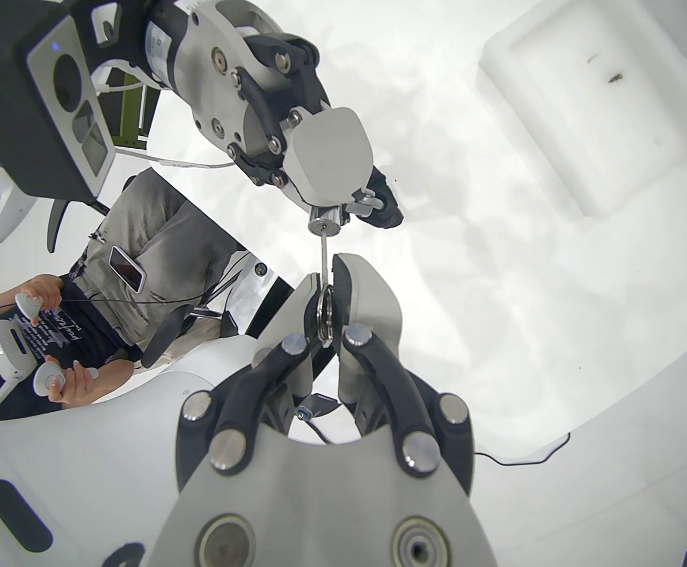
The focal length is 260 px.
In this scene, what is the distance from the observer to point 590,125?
278 mm

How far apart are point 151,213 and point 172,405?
595mm

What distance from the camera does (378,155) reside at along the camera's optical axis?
0.39 meters

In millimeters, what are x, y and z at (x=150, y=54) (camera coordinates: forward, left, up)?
(132, 100, 123)

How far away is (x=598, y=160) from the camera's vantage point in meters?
0.28

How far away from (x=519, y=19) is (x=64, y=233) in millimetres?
2568

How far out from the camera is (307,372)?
8.9cm

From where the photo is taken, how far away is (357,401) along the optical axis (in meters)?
0.09

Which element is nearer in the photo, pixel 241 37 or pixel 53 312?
pixel 241 37

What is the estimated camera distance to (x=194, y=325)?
37.48 inches

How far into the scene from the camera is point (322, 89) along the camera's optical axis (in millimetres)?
132

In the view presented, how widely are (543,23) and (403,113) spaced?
192mm

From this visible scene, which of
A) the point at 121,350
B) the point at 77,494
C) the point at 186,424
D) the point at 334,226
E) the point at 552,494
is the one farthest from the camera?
the point at 552,494

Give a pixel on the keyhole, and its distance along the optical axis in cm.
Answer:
[324,228], 14.0 cm

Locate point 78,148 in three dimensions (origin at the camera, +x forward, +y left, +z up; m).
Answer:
(0.092, 0.096, 0.048)

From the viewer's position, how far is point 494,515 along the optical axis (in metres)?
1.21

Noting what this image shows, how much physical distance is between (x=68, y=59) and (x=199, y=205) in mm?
507

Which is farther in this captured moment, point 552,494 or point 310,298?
point 552,494
